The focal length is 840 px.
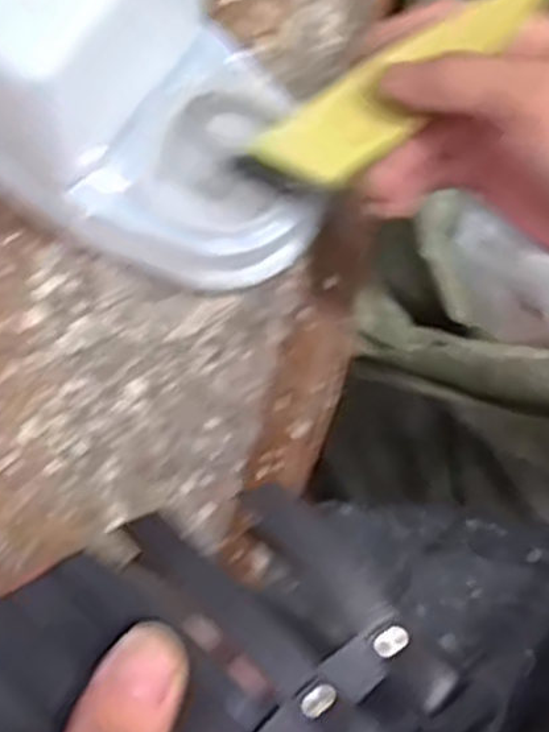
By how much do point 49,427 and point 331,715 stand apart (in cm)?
18.1

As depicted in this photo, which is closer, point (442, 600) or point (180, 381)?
point (180, 381)

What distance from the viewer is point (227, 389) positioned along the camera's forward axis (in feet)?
1.20

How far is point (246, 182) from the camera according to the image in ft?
1.10

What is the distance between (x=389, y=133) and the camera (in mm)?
327

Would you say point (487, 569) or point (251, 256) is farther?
point (487, 569)

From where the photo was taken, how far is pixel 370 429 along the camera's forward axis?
0.83 metres

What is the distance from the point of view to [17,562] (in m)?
0.34

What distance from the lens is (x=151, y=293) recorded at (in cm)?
36.8

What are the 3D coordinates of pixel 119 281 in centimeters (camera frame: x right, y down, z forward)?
(-6.9, -3.8, 36.7)

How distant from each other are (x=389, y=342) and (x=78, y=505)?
31.4 centimetres

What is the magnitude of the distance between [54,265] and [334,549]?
0.729 feet

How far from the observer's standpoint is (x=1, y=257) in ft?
1.20

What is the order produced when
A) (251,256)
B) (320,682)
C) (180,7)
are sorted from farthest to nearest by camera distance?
(251,256), (180,7), (320,682)

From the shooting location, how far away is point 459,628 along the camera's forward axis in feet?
1.48

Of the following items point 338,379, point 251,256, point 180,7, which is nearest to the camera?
point 180,7

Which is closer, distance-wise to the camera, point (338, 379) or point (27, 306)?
point (27, 306)

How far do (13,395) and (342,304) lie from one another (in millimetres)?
182

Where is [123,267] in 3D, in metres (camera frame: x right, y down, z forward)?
(-0.067, -0.044, 0.366)

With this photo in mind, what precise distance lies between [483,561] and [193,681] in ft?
0.96

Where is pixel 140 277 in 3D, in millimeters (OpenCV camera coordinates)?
(-59, -39, 367)

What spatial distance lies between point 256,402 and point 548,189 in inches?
5.76

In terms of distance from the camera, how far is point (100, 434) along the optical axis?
35.5cm
